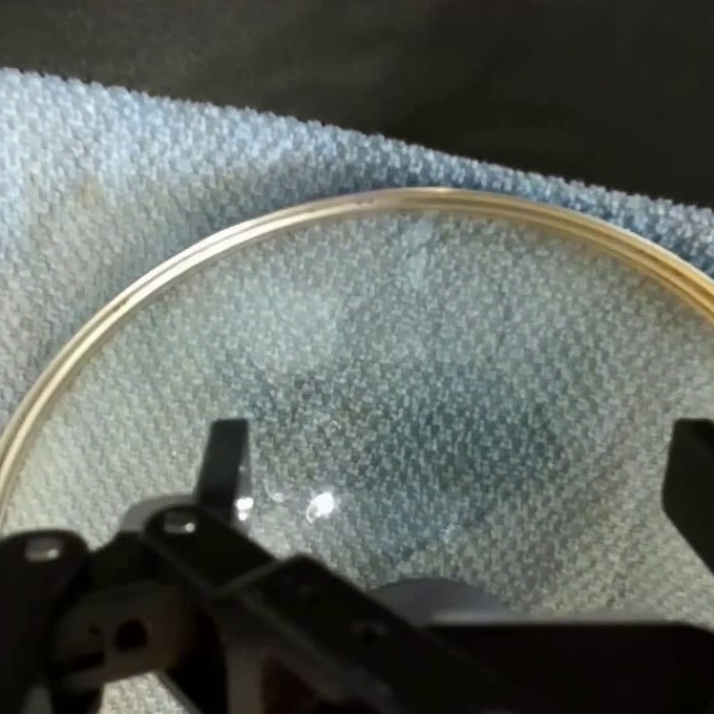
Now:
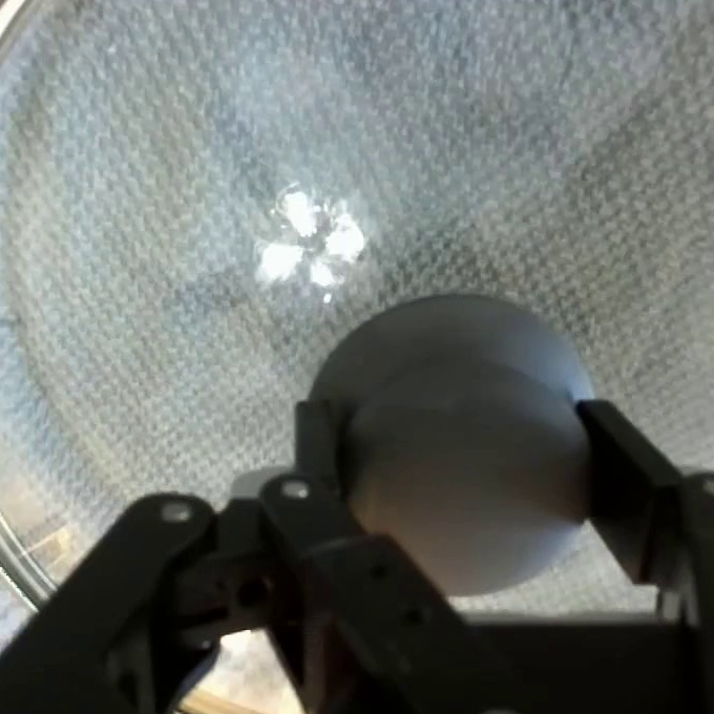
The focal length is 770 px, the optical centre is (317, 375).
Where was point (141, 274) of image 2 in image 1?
hidden
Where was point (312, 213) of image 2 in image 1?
hidden
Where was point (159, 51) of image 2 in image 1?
[157, 421]
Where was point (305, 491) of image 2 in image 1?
on the gripper
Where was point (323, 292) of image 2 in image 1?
hidden
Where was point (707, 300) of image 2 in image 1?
hidden
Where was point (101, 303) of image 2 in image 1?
hidden
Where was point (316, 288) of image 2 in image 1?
hidden
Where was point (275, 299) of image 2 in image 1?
hidden
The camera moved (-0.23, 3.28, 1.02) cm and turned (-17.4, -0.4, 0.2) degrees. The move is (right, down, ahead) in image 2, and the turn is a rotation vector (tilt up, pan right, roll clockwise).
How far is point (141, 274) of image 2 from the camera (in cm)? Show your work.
In image 1: hidden, so can't triangulate
Estimated depth: about 23.3 cm
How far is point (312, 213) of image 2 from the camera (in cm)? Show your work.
In image 1: hidden, so can't triangulate
Estimated depth: about 22.2 cm
